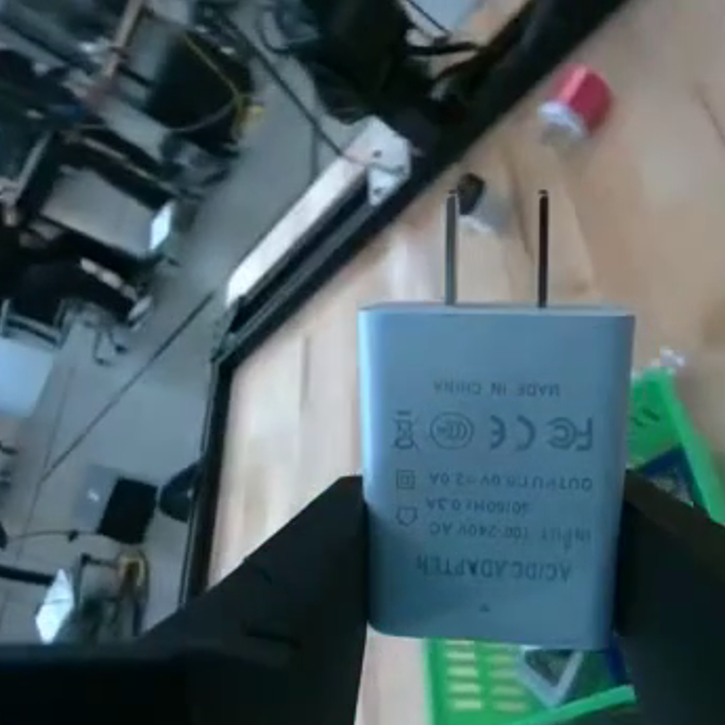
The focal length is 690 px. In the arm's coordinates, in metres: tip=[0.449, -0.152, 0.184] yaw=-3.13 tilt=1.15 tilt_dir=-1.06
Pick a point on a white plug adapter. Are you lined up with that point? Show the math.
White plug adapter: pixel (492, 418)
Spot straight below the gripper: (492, 500)
Gap right in the picture ≈ 0.017 m
Gap up in the picture ≈ 0.001 m
Picture right, in the arm's axes = (cos(yaw), sin(yaw)) = (cos(-3.13), sin(-3.13)) = (-1.000, -0.012)
Picture up, in the arm's axes = (-sin(yaw), cos(yaw)) = (0.012, -1.000)
Move = gap right × picture right + gap up × picture up = 0.017 × (-1.000, -0.012) + 0.001 × (0.012, -1.000) = (-0.017, -0.001) m
Goal = tip + move = (0.449, -0.152) + (-0.017, -0.001) = (0.432, -0.153) m
Distance to move = √((-0.017)² + (-0.001)²) = 0.017 m
Lined up (within 0.02 m)? 0.017 < 0.02, so yes
